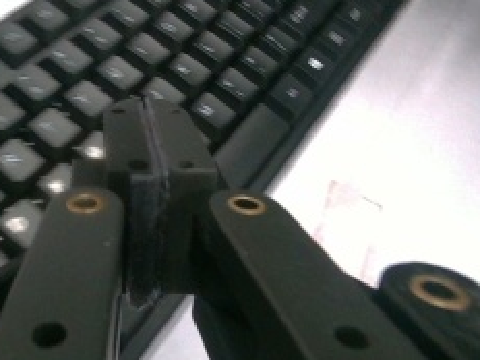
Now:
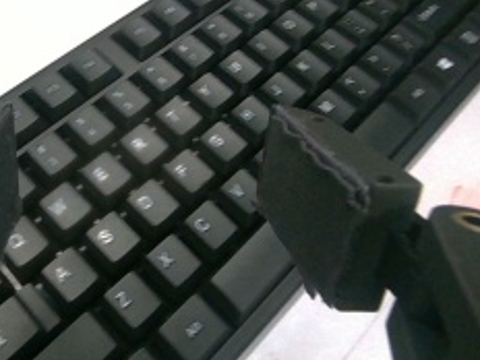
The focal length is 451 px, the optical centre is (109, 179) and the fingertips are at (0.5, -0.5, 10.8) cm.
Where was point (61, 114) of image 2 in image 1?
out of view
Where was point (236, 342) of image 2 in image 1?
out of view
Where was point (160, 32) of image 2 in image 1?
[36, 38]
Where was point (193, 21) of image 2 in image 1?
[71, 26]
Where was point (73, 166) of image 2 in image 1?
out of view
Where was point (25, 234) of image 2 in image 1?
out of view
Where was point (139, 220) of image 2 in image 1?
[12, 244]
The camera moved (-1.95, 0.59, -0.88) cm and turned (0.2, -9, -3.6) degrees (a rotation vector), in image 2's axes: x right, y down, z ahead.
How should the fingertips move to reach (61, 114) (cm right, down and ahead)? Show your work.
Same point in image 1: out of view, so can't triangulate
Depth ≈ 17.4 cm
Right of the camera = (x − centre x) × depth / focal length = (61 − 109) × 17.4 / 451 = -1.9 cm
Down from the camera = (y − centre y) × depth / focal length = (114 − 179) × 17.4 / 451 = -2.5 cm
Offset = (right, down, depth) − fingertips = (-1.9, -2.5, 17.4) − (0.5, -0.5, 10.8) = (-2.4, -2.0, 6.6) cm
Would the fingertips close on that exact spot? no
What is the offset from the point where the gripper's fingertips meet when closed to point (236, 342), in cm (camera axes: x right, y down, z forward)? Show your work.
Same point in image 1: out of view, so can't triangulate
Depth ≈ 14.2 cm
Right of the camera = (x − centre x) × depth / focal length = (236 − 109) × 14.2 / 451 = 4.0 cm
Down from the camera = (y − centre y) × depth / focal length = (342 − 179) × 14.2 / 451 = 5.1 cm
Offset = (right, down, depth) − fingertips = (4.0, 5.1, 14.2) − (0.5, -0.5, 10.8) = (3.5, 5.6, 3.4) cm
Would the fingertips close on that exact spot? no
